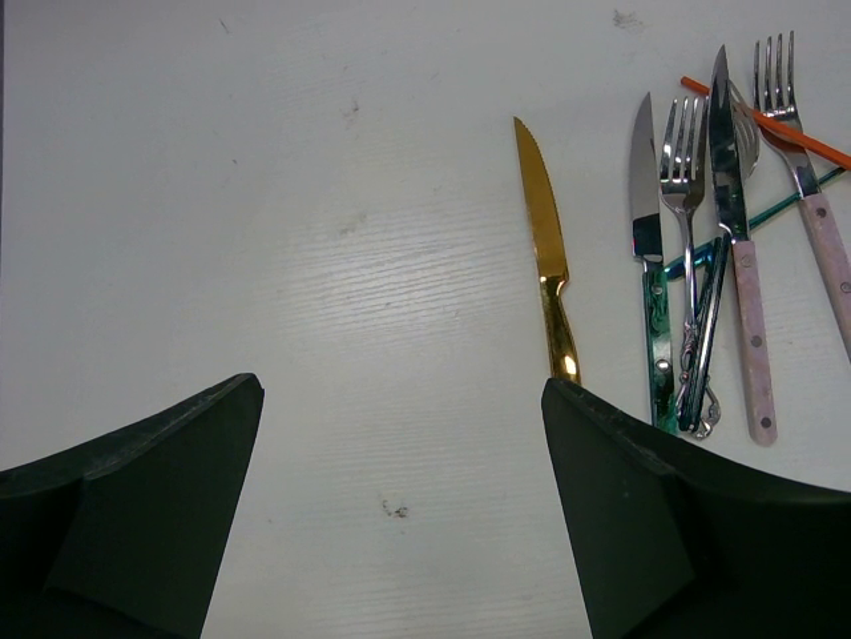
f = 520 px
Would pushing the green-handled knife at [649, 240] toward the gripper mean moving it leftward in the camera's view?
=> yes
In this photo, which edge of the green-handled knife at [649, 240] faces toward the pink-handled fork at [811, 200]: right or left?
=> right
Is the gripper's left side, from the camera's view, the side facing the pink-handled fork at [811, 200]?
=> no
